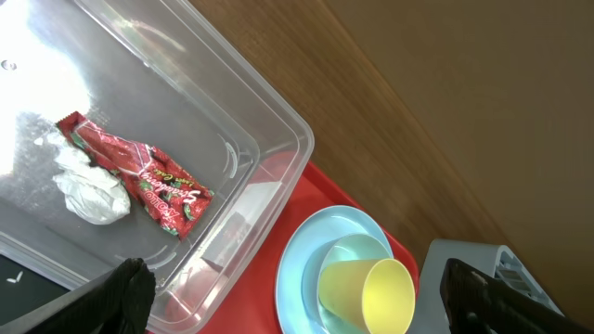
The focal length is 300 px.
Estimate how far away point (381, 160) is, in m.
0.466
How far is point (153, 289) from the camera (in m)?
0.097
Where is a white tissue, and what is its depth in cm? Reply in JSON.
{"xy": [88, 190], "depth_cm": 22.4}
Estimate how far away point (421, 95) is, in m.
0.496
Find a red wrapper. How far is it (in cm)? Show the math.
Location: (138, 172)
Edge pixels: (73, 113), (199, 220)
Size in the image = sqrt((199 - 73)**2 + (220 - 113)**2) = 165 px
Physical size ~ 13.6 cm
Depth = focal length * physical size / size in the image = 300 * 13.6 / 165 = 24.7 cm
